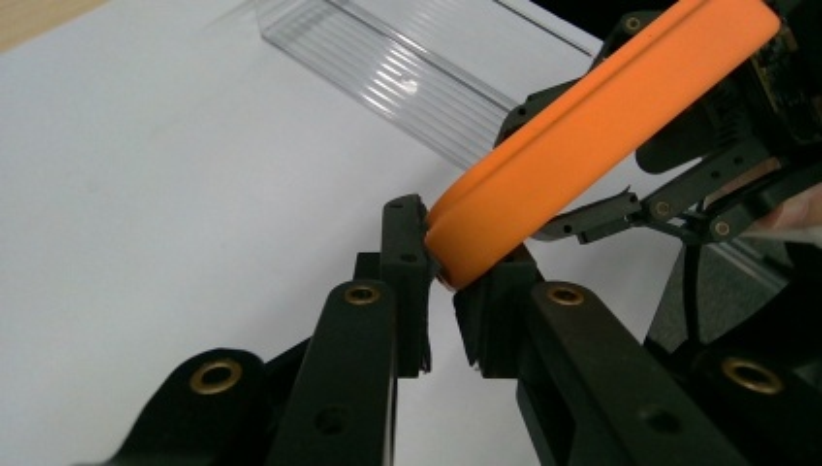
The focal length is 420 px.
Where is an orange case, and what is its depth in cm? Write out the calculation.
Location: (706, 33)
Edge pixels: (566, 94), (619, 160)
Size in the image = sqrt((619 - 566)^2 + (160 - 94)^2) = 85 px
Actual size ≈ 1.7 cm
Depth = focal length * actual size / size in the image = 420 * 1.7 / 85 = 8.4 cm
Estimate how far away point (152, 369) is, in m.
0.234
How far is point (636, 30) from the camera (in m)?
0.166
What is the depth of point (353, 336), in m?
0.066
